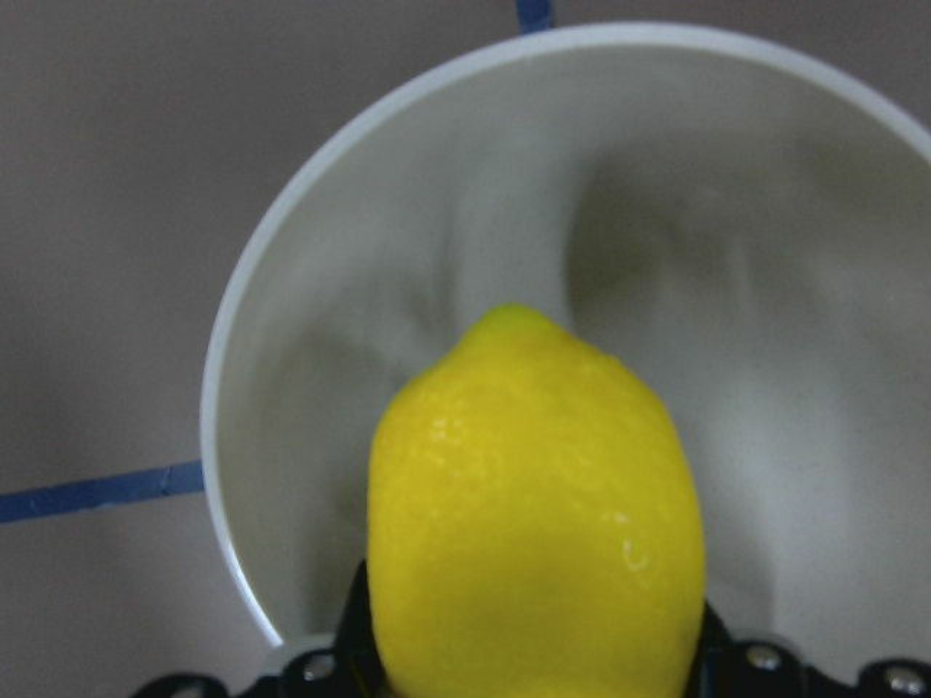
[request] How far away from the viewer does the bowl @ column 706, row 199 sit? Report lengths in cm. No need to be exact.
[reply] 19 centimetres
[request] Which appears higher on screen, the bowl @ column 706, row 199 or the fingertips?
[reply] the bowl @ column 706, row 199
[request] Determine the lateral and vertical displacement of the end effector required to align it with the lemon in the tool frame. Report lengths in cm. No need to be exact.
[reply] right by 0 centimetres, up by 2 centimetres
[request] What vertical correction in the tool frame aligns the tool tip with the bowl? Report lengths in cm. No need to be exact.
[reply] up by 10 centimetres
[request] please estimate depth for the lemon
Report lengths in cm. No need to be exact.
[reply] 13 centimetres
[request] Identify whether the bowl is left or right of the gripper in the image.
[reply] right
